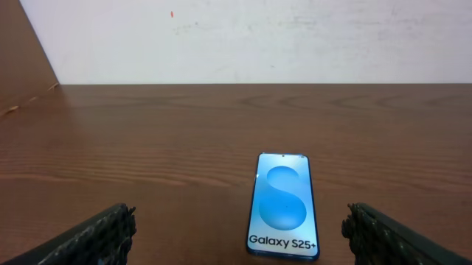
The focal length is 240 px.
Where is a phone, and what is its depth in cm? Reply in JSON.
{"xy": [282, 229], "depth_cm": 25.8}
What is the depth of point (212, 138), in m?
0.415
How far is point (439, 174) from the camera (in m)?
0.329
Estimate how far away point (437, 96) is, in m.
0.522
